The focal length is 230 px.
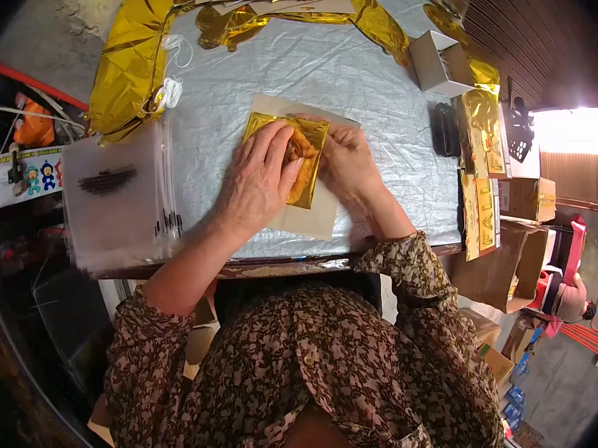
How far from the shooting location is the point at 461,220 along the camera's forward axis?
0.396 metres

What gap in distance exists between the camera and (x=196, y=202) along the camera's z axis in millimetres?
314

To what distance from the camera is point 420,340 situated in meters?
0.246

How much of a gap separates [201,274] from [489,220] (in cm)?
59.2

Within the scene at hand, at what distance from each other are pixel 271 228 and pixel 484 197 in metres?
0.475

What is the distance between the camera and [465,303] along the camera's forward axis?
4.977 feet

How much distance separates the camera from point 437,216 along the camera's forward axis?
393 mm

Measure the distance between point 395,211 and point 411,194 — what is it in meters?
0.127

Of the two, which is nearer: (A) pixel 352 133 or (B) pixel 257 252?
(A) pixel 352 133

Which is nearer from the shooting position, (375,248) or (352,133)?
(352,133)

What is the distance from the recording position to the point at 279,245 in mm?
340

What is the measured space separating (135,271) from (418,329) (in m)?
0.425

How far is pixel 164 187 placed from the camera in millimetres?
294

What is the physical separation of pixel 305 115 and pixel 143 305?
1.120ft

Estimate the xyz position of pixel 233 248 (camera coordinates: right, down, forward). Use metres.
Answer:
(-0.085, 0.033, 0.293)

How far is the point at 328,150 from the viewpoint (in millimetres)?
288

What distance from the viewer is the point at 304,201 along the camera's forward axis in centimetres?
32.4

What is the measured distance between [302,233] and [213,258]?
0.448 feet

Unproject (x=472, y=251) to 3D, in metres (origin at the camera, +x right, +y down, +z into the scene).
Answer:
(0.376, 0.059, 0.395)

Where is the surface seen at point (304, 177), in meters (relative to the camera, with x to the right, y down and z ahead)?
(0.007, -0.065, 0.319)
